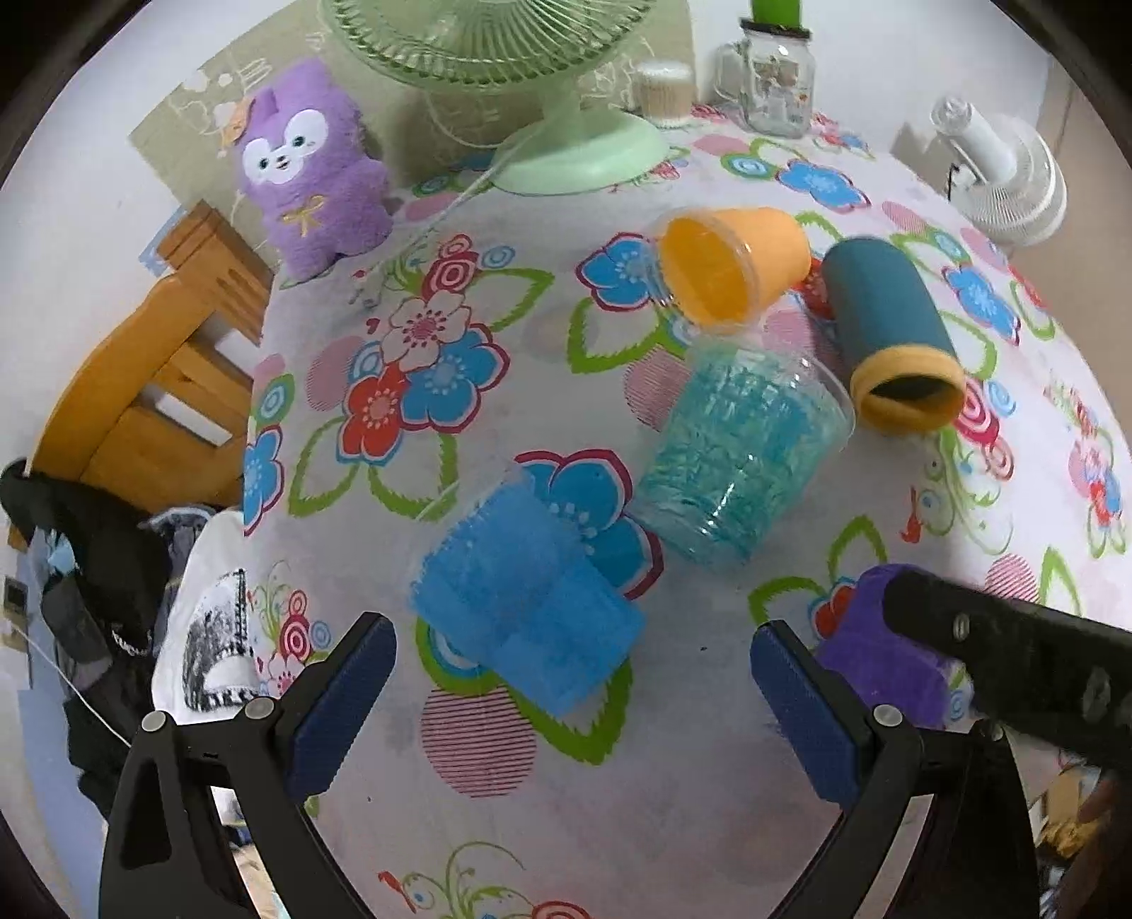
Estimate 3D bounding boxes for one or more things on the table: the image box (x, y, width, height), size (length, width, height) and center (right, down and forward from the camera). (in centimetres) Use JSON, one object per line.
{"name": "clear plastic cup", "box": [627, 334, 228, 234], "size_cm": [7.8, 6.6, 7.1], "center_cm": [6.7, 0.6, 16.0]}
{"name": "blue cloth", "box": [412, 480, 232, 237], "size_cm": [6.7, 5.8, 6.8], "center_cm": [-0.7, 5.6, 15.5]}

